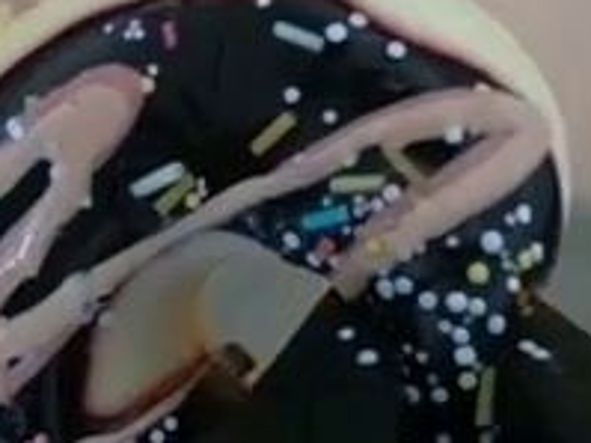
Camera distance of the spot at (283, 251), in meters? ~0.092 m.
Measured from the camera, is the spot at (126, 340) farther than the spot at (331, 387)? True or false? True.
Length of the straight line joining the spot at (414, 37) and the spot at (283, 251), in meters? ~0.023 m.
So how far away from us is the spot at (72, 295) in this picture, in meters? ~0.097 m.
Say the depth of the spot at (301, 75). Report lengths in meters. ~0.088 m.
